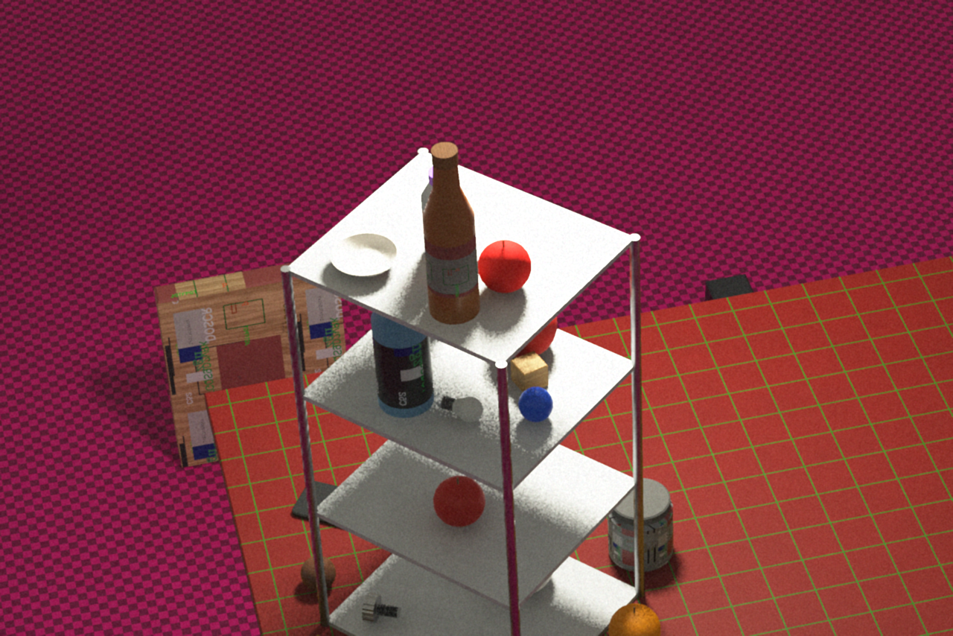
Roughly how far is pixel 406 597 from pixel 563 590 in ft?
0.684

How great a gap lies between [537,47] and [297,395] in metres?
2.851

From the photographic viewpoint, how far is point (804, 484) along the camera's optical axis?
414.3cm

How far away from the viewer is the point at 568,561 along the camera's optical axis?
13.257 feet

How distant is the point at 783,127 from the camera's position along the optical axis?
6.203m

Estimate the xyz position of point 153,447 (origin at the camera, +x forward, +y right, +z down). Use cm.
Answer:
(555.0, -59.4, 23.8)

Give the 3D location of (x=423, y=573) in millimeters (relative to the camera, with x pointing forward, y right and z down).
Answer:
(4036, -71, 341)

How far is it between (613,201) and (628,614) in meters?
2.246

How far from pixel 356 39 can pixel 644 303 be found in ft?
3.567

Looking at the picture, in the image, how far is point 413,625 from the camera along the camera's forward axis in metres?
3.963

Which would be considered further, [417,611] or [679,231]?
[679,231]

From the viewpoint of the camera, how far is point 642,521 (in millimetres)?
3907

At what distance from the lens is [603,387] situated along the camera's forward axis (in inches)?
145.78

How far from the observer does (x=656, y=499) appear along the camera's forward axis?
3.989 metres

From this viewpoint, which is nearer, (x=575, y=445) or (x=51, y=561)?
(x=575, y=445)

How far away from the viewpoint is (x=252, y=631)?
5.182 meters
